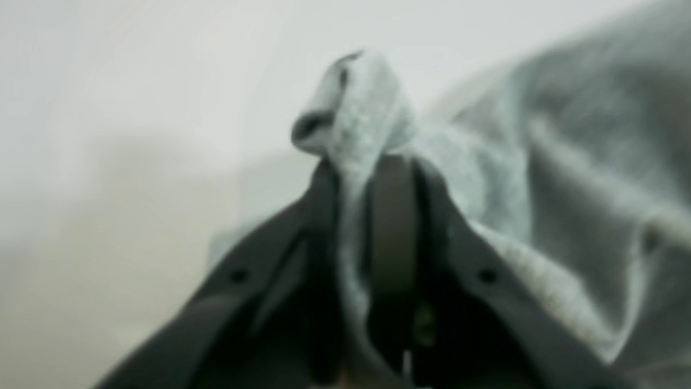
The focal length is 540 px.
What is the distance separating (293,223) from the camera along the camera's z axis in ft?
0.340

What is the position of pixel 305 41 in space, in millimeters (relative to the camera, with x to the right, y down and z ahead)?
(-15, -57, 207)

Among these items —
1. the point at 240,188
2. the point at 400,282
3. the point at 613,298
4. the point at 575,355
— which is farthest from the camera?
the point at 240,188

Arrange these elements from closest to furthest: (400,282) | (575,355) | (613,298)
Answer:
(575,355)
(400,282)
(613,298)

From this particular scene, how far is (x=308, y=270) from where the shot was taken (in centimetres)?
9.3

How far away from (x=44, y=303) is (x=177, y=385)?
22.5cm

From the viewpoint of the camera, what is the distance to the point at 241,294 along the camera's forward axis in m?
0.082

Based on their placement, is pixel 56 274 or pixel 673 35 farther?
pixel 56 274

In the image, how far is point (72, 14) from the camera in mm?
253

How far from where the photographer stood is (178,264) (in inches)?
8.86

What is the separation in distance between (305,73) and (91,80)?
0.349 ft

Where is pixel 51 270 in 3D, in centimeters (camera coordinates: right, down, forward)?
(-13.5, 3.5, 25.2)

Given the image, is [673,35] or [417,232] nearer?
[417,232]

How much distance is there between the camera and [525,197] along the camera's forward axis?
158 mm

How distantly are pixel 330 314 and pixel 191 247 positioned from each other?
139mm

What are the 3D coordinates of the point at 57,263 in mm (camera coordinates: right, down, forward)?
(-132, 32, 251)

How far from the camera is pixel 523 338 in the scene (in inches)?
2.77

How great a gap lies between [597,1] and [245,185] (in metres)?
0.139

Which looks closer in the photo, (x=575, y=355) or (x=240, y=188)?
(x=575, y=355)

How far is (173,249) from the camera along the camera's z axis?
22.7cm

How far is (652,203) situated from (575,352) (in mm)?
94

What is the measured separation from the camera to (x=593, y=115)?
0.152 meters

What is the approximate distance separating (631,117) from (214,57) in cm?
15.5
